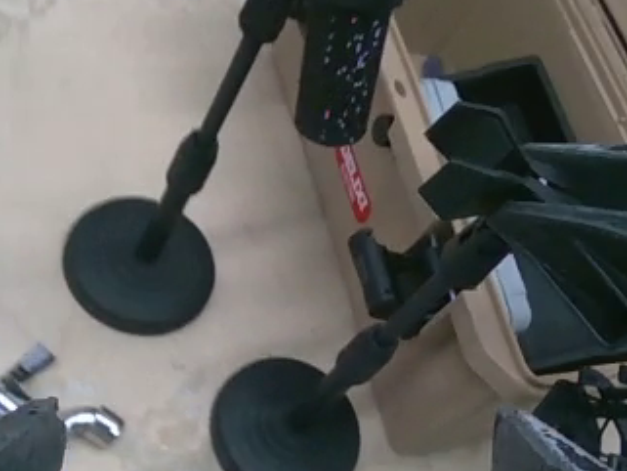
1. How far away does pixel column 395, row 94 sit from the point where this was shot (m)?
~0.563 metres
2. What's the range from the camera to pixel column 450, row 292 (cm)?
~45.3 centimetres
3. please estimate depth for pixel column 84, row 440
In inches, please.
~20.8 inches
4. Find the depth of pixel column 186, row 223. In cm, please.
~63.1 centimetres
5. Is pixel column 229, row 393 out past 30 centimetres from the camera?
yes
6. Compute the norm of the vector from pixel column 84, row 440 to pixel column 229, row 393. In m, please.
~0.101 metres
